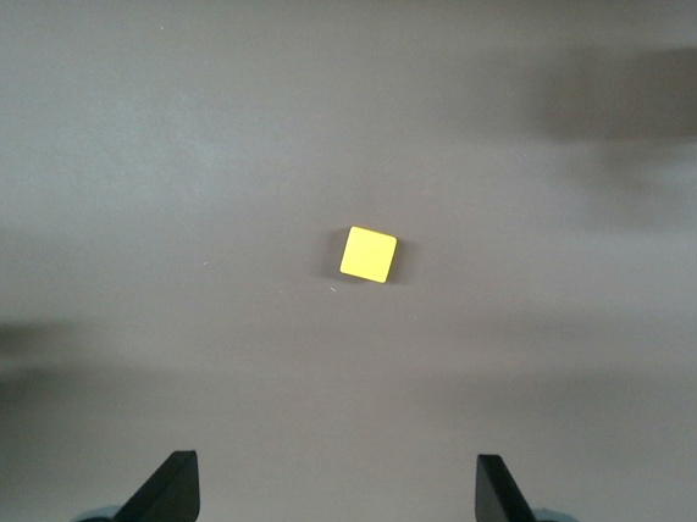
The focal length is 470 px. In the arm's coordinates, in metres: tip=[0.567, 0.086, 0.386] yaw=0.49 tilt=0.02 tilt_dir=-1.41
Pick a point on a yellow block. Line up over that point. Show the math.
Yellow block: pixel (368, 255)
Spot straight below the gripper: (362, 300)
Gap right in the picture ≈ 0.007 m
Gap up in the picture ≈ 0.055 m
Picture right, in the arm's axes = (cos(yaw), sin(yaw)) = (cos(0.49), sin(0.49)) = (0.882, 0.471)
Picture up, in the arm's axes = (-sin(yaw), cos(yaw)) = (-0.471, 0.882)
Move = gap right × picture right + gap up × picture up = 0.007 × (0.882, 0.471) + 0.055 × (-0.471, 0.882) = (-0.020, 0.052) m
Goal = tip + move = (0.567, 0.086) + (-0.020, 0.052) = (0.547, 0.138) m
Length of the move = √((-0.020)² + 0.052²) = 0.056 m
Lined up already (within 0.02 m)? 0.056 ≥ 0.02, so no
